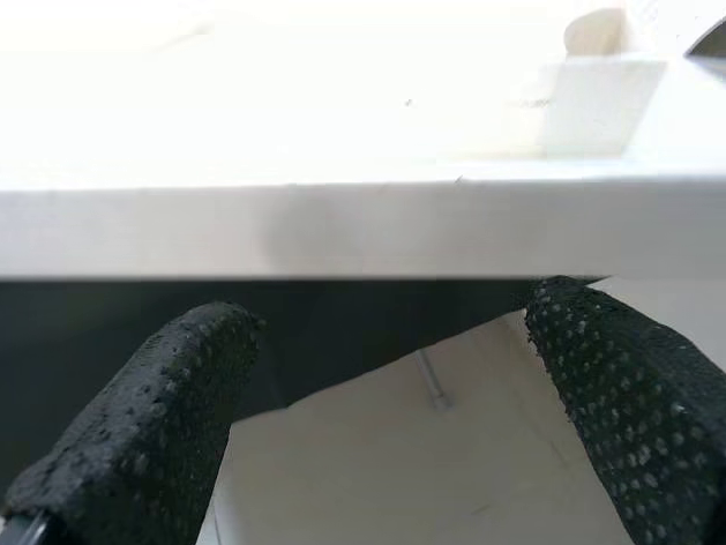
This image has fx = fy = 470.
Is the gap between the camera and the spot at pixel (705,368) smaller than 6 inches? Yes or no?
Yes.
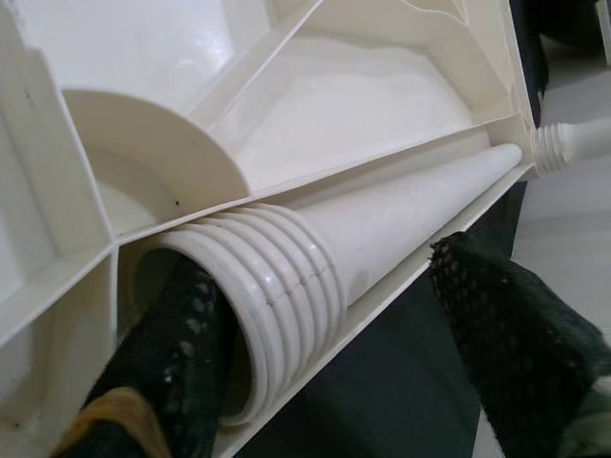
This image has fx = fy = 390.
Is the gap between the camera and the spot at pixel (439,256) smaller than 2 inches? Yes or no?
No.
